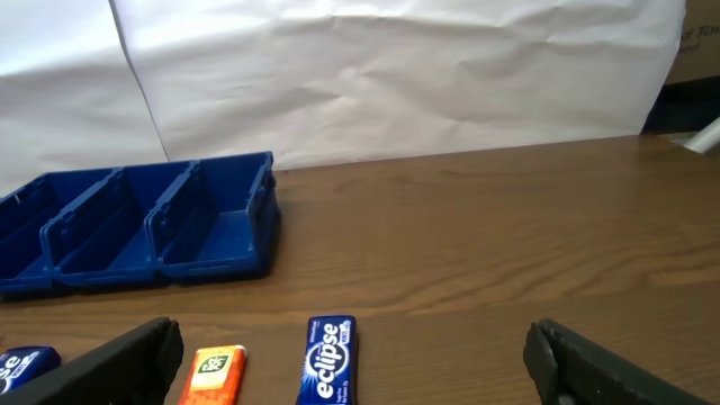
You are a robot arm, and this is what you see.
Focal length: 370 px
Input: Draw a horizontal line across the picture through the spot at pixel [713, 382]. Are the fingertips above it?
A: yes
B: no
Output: A: yes
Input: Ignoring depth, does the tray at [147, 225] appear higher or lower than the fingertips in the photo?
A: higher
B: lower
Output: A: higher
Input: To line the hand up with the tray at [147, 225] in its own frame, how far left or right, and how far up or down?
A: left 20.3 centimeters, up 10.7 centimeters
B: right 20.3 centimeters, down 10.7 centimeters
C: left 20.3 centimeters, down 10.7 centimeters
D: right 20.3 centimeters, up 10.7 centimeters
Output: C: left 20.3 centimeters, down 10.7 centimeters
